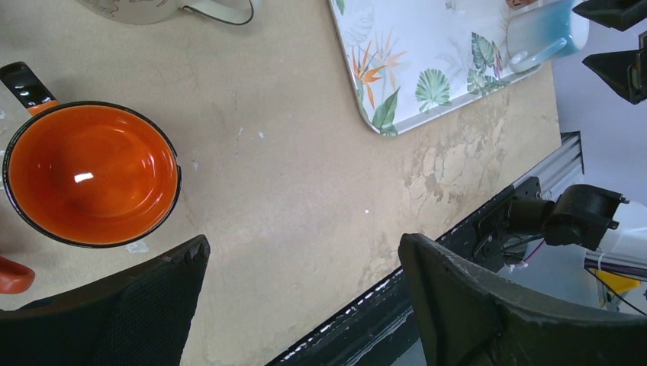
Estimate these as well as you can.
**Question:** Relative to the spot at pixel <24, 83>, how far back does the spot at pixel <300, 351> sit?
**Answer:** 189mm

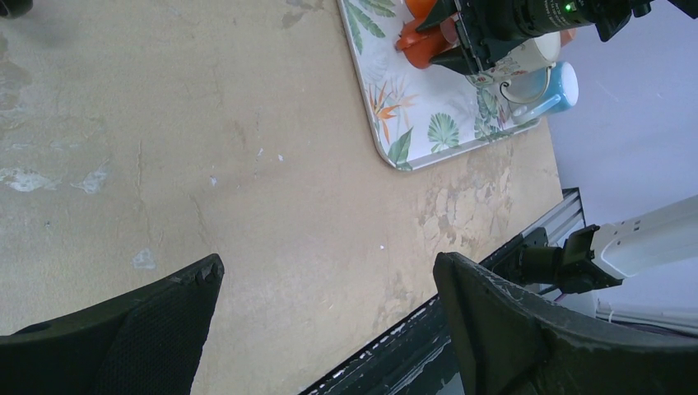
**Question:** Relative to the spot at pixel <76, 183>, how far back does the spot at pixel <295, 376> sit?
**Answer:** 96mm

